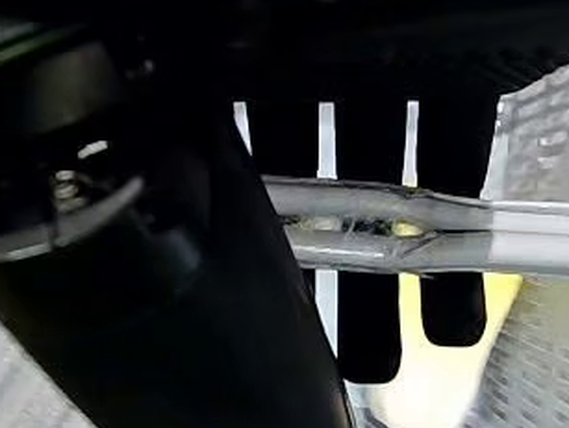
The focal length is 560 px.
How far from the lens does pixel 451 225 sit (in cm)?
10.1

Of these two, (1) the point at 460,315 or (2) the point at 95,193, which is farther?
(1) the point at 460,315

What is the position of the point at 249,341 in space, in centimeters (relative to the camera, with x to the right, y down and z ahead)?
(-0.4, 1.5, 6.5)

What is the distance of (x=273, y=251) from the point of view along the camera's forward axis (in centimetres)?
6.7

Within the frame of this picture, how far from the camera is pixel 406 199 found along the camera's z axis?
0.099 m

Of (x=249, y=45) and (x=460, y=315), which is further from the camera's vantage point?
(x=460, y=315)

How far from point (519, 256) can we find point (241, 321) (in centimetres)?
6.6

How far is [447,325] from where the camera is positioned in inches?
5.53

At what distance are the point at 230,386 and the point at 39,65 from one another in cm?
3.9

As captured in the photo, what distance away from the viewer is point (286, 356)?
70mm

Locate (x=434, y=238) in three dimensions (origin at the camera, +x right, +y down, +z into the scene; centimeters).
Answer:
(2.8, 0.4, 10.1)

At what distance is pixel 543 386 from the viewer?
0.296m

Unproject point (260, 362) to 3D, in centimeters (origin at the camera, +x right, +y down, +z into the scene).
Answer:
(-0.3, 1.8, 6.7)

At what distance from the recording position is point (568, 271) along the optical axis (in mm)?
105

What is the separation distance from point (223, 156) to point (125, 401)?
0.094 feet

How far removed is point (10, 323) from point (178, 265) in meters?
0.017

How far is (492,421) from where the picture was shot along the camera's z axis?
0.330m

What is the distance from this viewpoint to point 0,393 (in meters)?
0.605

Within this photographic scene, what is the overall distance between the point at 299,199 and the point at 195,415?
4.7 cm
